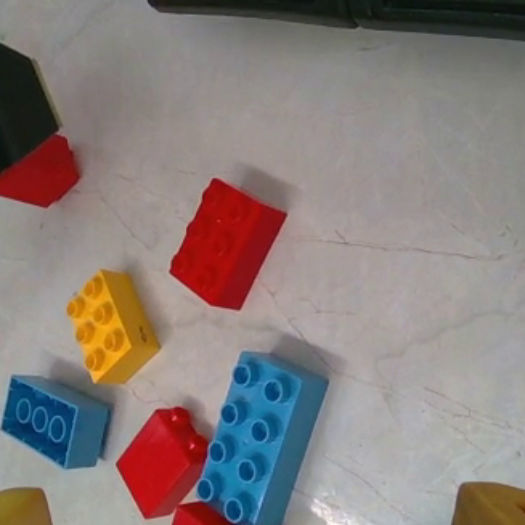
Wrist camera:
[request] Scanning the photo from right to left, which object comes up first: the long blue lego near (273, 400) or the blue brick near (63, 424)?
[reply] the long blue lego
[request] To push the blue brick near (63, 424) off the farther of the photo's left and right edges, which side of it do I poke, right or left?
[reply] left
